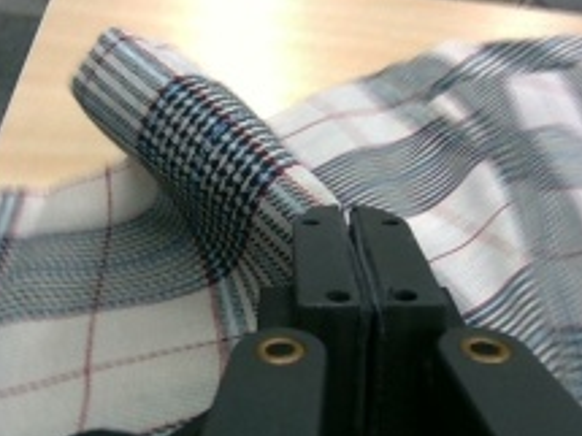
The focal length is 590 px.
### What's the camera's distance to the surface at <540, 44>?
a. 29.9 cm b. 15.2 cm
a

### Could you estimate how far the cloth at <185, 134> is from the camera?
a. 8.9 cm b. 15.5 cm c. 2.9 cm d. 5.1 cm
b

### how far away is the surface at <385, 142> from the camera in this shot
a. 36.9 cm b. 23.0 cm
b

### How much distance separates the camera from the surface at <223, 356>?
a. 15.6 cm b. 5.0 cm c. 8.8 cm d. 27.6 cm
a

